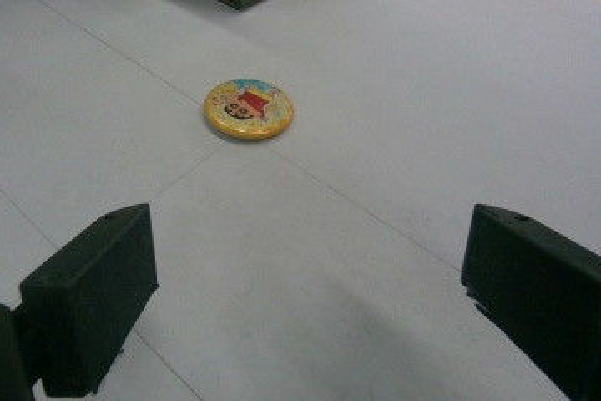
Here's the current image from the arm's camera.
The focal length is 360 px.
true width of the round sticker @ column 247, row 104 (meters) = 0.04
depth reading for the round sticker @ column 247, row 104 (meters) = 0.18
